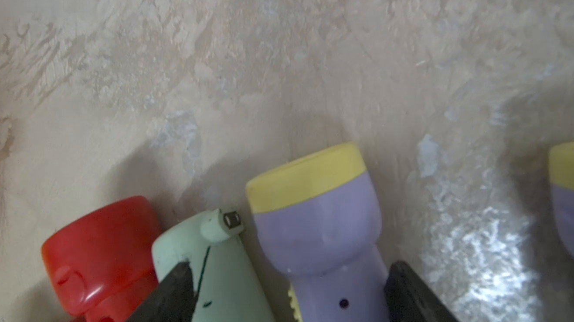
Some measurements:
Q1. Should the arm shift up or down, in the image from its camera, to be aimed at the lilac flashlight seen at x=323, y=228? Use a full sentence.
A1. For pointing at the lilac flashlight seen at x=323, y=228, the required shift in the wrist image is up.

Q2. How much do the fingers need to go left or right to get in line with the lilac flashlight seen at x=323, y=228? Use a full sentence.
A2. The TCP must translate sideways to align with the lilac flashlight seen at x=323, y=228, by 1.0 centimeters to the right.

Q3. Project the fingertip-to-lilac flashlight seen at x=323, y=228 vector onto the approach axis: how long is it? Use a full sentence.
A3. In the pointing direction, the distance still to close between the jaws and the lilac flashlight seen at x=323, y=228 is 0.7 centimeters.

